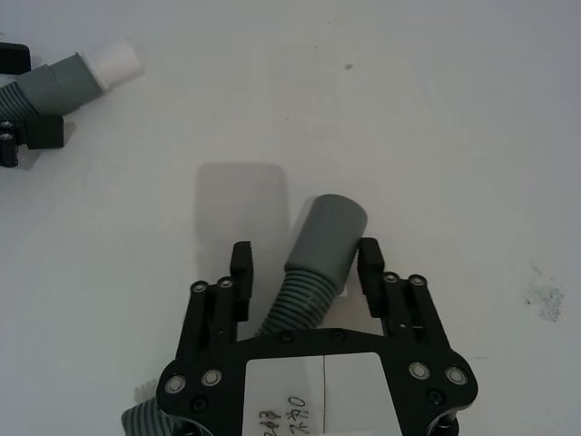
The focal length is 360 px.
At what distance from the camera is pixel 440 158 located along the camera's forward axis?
20.3 centimetres

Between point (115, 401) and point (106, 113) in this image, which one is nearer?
point (115, 401)

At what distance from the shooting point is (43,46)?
234 mm

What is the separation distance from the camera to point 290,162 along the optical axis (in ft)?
0.659

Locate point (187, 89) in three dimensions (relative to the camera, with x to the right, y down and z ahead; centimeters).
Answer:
(-6.5, -8.0, 22.1)

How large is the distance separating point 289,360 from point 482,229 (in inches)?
5.21

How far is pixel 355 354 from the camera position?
111 mm

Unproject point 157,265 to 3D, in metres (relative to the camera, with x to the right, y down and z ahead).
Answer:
(-0.068, 0.024, 0.178)

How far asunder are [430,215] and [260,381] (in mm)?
129

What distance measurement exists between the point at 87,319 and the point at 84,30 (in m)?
0.195

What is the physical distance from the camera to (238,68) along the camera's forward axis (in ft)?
0.746

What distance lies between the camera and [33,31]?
239 millimetres

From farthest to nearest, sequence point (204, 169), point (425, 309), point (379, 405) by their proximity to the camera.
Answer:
point (204, 169) > point (425, 309) > point (379, 405)

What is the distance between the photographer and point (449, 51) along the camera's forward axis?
23.5 cm

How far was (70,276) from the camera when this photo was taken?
0.176 m

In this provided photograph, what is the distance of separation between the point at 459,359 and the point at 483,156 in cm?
13.5

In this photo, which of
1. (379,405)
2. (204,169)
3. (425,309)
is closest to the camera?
(379,405)

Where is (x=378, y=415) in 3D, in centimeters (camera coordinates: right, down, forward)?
(2.3, 5.3, 9.4)

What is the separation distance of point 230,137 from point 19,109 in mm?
109

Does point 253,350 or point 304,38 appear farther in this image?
point 304,38

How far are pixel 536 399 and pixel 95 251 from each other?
21.8 centimetres

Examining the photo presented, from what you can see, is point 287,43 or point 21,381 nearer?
point 21,381

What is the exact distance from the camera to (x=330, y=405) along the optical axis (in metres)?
0.097
